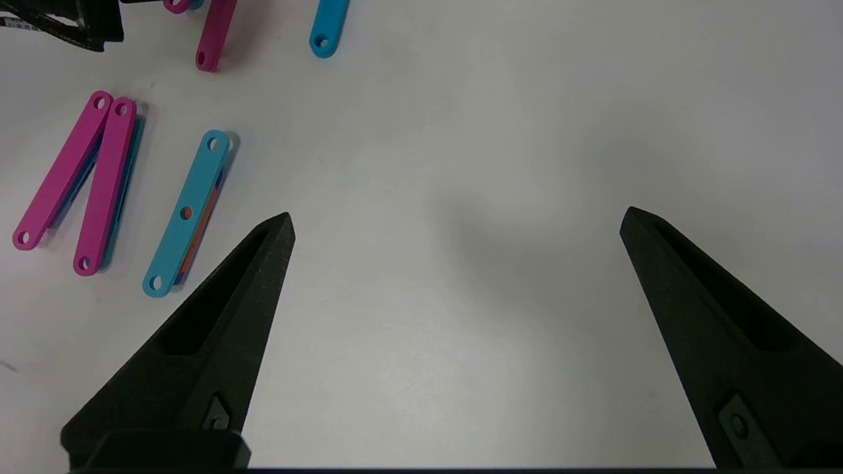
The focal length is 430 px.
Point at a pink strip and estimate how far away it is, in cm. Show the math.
Pixel: (109, 168)
Opposite edges: (85, 275), (126, 98)
Span in pixels = sqrt((126 - 85)**2 + (275 - 98)**2) = 182 px
True span ~ 12.9 cm
Distance from the camera = focal length * true span / span in pixels = 430 * 12.9 / 182 = 30.5 cm
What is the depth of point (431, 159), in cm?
27.0
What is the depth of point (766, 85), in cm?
24.1
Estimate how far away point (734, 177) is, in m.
0.24
